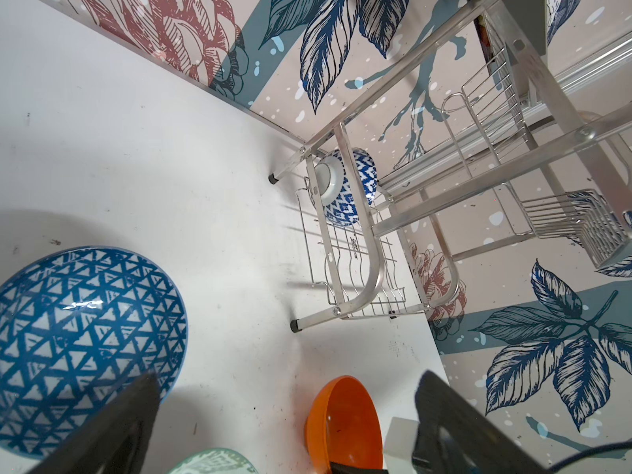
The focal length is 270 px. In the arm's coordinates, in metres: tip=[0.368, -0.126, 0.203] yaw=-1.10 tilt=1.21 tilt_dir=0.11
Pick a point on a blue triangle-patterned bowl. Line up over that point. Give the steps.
Blue triangle-patterned bowl: pixel (72, 344)
Spot straight below the gripper: (117, 410)
Error right in the picture ~ -0.045 m
Error up in the picture ~ 0.037 m
Picture right, in the arm's axes = (cos(yaw), sin(yaw)) = (cos(-1.10), sin(-1.10)) = (0.454, -0.891)
Picture up, in the arm's axes = (-sin(yaw), cos(yaw)) = (0.891, 0.454)
Move = error right * picture right + error up * picture up = -0.045 * (0.454, -0.891) + 0.037 * (0.891, 0.454) = (0.013, 0.057) m
New position = tip + move = (0.368, -0.126) + (0.013, 0.057) = (0.381, -0.069) m
Length of the move = sqrt(0.013**2 + 0.057**2) = 0.058 m
Lined up before moving (within 0.02 m)? 0.058 >= 0.02, so no
